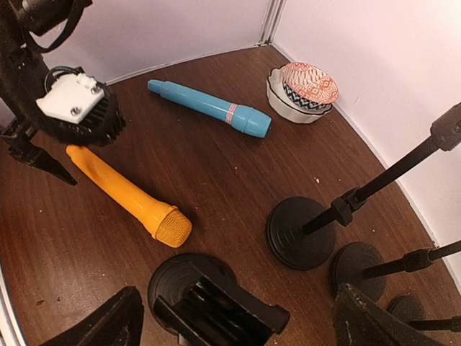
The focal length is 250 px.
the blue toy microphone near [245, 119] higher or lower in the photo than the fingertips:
Higher
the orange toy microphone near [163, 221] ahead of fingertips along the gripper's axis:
16.6 cm
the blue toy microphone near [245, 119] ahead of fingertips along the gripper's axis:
32.8 cm
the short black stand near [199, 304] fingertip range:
1.6 cm
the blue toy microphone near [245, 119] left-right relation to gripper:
Right
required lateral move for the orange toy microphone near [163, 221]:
Left
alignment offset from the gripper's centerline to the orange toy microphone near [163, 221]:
Left 8.5 cm; down 7.8 cm
